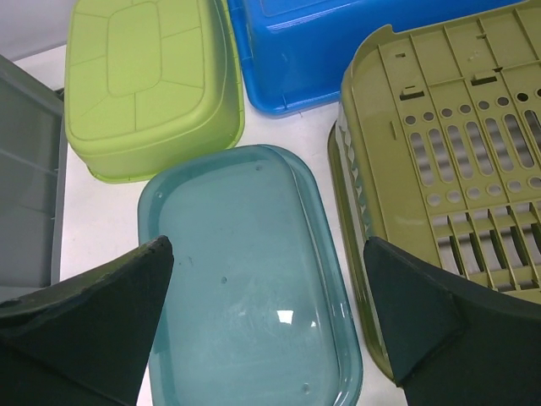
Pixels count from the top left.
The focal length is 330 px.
Along the optical axis, point <51, 74> is offset behind point <313, 293> by 20.6 cm.
Relative to the camera, point <351, 352> sits at a depth of 38.8 cm.
Point <209, 217> has a depth from the camera of 47.1 cm.
From where the picture was taken, point <366, 248> is about 15.2 cm away.
The real-world distance between point <313, 293> and point <279, 53> is approximately 30.2 cm.
Seen from the camera, point <279, 53> lies at a depth of 40.6 cm.
A string stretched from point <209, 217> to point <51, 74> would measure 45.2 cm.
